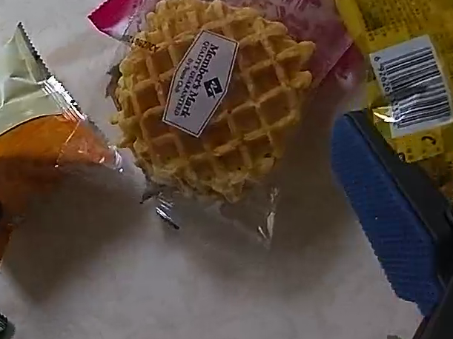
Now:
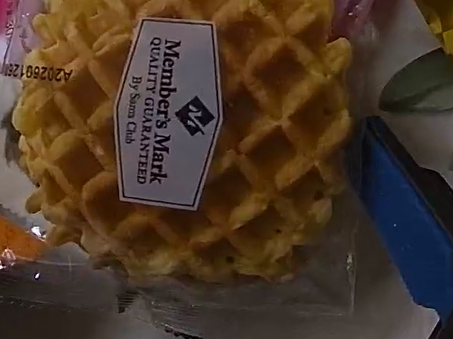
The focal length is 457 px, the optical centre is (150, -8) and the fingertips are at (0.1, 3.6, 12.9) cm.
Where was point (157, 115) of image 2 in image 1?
[194, 81]
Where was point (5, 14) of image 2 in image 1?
[131, 6]
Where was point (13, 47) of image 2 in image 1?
[131, 27]
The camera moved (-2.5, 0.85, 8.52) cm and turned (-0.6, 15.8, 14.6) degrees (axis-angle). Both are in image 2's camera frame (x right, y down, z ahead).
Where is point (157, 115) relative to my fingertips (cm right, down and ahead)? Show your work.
In image 1: (194, 81)
Lens distortion: small
Without the rotation = (194, 81) rotated by (0.6, -15.8, -14.6) degrees = (89, 79)
Parallax in x = 89 - 157 = -68 px
Pixels from centre = 89 - 150 = -61 px
Depth = (focal length * move right - pixels from centre * move ahead) / parallax = (457 * (-2.5) - (-61) * 8.52) / (-68) = (-1142.5 - (-519.72)) / (-68) = -622.78 / (-68) = 9.2 cm
Right of the camera = (x - centre x) * depth / focal length = (157 - 150) * 9.2 / 457 = 0.1 cm
Down from the camera = (y - centre y) * depth / focal length = (115 - (-8)) * 9.2 / 457 = 2.5 cm
Offset = (right, down, depth) - fingertips = (0.1, 2.5, 9.2) - (0.1, 3.6, 12.9) = (0.0, -1.1, -3.7) cm
Between the fingers? no
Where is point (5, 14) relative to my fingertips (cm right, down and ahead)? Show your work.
In image 1: (131, 6)
Lens distortion: small
Without the rotation = (131, 6) rotated by (0.6, -15.8, -14.6) degrees = (5, 23)
Parallax in y = 23 - 14 = 9 px, too small to triangulate
Depth by eye: about 13.9 cm
Right of the camera: about -4.6 cm
Down from the camera: about 0.7 cm
Offset = (right, down, depth) - fingertips = (-4.6, 0.7, 13.9) - (0.1, 3.6, 12.9) = (-4.7, -2.9, 1.0) cm
Between the fingers? no
